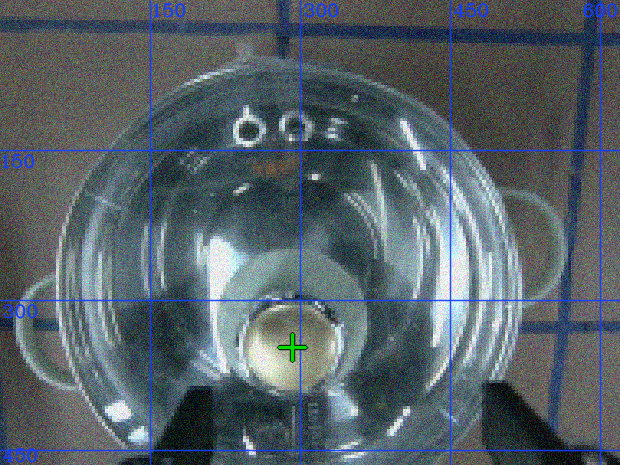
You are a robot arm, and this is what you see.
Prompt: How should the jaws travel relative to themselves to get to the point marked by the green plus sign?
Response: left 2.0 cm, up 1.0 cm, forward 2.0 cm

